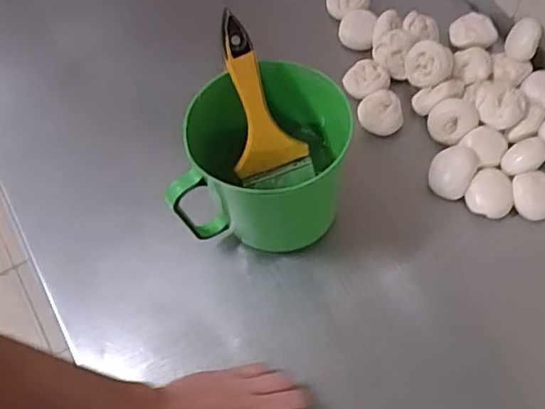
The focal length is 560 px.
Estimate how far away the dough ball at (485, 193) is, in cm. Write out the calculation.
Opposite edges: (490, 168), (490, 219)
True size ≈ 5.5 cm
Apparent size = 219 − 168 = 51 px
Distance from the camera = focal length × true size ÷ apparent size = 560 × 5.5 ÷ 51 = 60.4 cm
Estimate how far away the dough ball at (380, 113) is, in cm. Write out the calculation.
Opposite edges: (380, 89), (380, 137)
True size ≈ 5.4 cm
Apparent size = 137 − 89 = 48 px
Distance from the camera = focal length × true size ÷ apparent size = 560 × 5.4 ÷ 48 = 63.0 cm
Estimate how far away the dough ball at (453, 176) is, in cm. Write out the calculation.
Opposite edges: (465, 145), (438, 196)
True size ≈ 6.2 cm
Apparent size = √((465 − 438)² + (196 − 145)²) = 58 px
Distance from the camera = focal length × true size ÷ apparent size = 560 × 6.2 ÷ 58 = 59.9 cm
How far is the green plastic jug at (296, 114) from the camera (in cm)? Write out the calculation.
Opposite edges: (260, 61), (260, 251)
True size ≈ 18.2 cm
Apparent size = 251 − 61 = 190 px
Distance from the camera = focal length × true size ÷ apparent size = 560 × 18.2 ÷ 190 = 53.6 cm
